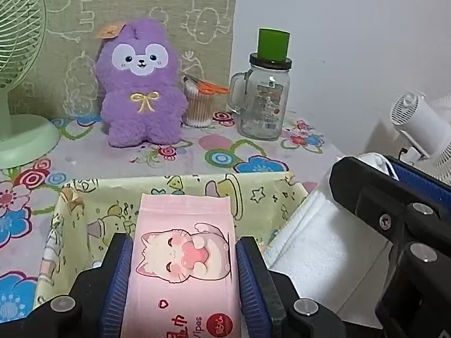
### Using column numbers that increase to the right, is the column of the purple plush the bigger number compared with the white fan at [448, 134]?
no

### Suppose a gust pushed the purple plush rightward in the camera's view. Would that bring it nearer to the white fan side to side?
yes

